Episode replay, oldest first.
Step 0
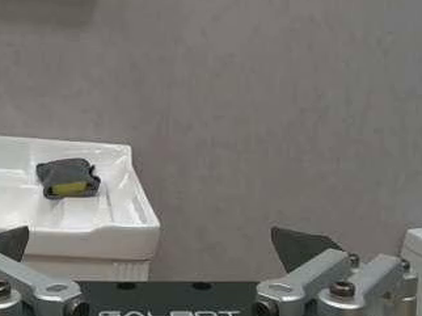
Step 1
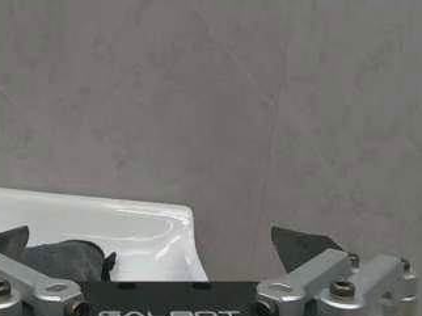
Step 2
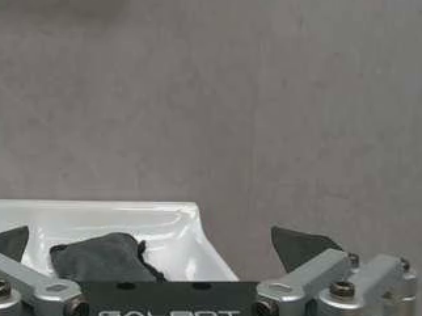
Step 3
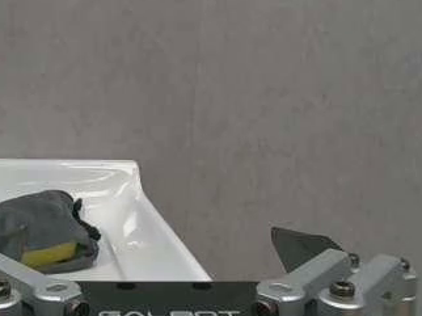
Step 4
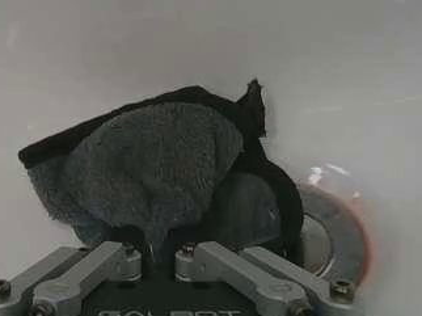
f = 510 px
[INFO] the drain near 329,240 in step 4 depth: 21.9cm
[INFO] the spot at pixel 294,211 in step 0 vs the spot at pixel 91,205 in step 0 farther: the spot at pixel 294,211 in step 0
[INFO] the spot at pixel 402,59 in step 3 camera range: 81.6cm
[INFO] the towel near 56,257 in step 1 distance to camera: 43.0cm
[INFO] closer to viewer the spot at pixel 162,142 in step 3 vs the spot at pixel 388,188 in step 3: the spot at pixel 162,142 in step 3
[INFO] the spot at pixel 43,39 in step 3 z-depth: 61.9cm
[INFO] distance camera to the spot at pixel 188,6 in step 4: 21.8cm
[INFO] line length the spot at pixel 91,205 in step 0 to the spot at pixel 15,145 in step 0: 26.6cm
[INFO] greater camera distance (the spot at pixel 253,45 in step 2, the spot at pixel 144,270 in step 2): the spot at pixel 253,45 in step 2
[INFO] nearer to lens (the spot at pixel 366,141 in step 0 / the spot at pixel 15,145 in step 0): the spot at pixel 15,145 in step 0
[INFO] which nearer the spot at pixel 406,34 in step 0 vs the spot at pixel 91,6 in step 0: the spot at pixel 91,6 in step 0
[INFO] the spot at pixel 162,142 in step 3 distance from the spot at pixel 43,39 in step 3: 21.2cm
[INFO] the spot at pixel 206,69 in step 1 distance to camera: 53.2cm
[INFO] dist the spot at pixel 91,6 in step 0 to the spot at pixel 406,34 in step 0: 72.7cm
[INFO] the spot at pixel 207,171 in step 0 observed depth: 118.8cm
